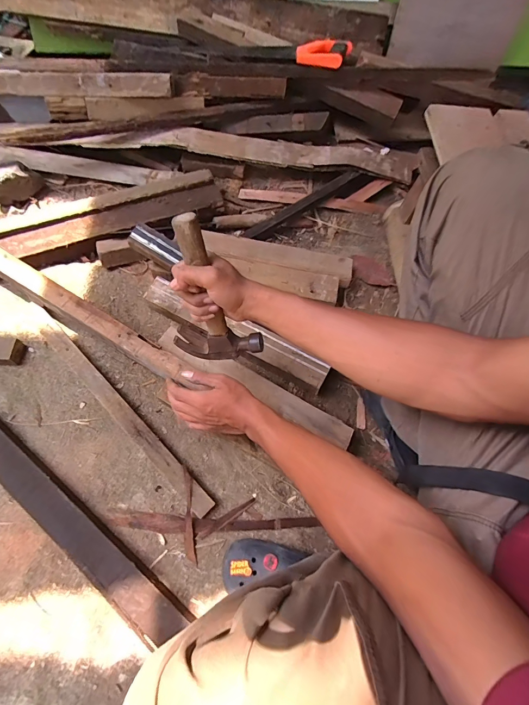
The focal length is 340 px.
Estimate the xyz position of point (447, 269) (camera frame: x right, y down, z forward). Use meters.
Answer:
(0.186, -0.084, 0.366)

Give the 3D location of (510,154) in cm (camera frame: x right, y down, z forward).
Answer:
(23.3, -18.8, 34.8)

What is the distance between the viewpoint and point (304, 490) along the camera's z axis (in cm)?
35.6

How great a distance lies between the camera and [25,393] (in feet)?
1.994

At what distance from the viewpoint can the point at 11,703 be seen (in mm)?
428

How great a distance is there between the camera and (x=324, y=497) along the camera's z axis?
0.328 m

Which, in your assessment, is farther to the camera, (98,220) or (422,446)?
(98,220)

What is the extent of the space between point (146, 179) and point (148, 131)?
9.8cm

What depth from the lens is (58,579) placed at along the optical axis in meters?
0.497

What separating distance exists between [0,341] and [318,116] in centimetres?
85.5

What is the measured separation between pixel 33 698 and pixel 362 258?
952 mm

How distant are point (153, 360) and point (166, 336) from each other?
0.098 metres

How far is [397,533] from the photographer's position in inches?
10.78

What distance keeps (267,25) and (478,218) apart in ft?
2.915

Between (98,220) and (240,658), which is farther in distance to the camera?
(98,220)

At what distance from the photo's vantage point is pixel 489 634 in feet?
0.637

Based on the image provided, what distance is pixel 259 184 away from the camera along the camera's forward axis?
886mm

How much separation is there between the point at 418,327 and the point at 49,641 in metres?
0.657

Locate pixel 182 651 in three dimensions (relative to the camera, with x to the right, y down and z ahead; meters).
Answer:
(-0.039, 0.141, 0.153)

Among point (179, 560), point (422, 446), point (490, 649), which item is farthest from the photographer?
point (179, 560)

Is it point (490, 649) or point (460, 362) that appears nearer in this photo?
point (490, 649)

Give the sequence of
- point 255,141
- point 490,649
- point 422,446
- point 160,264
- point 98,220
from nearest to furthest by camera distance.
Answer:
point 490,649, point 422,446, point 160,264, point 98,220, point 255,141

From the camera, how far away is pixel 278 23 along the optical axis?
2.854ft
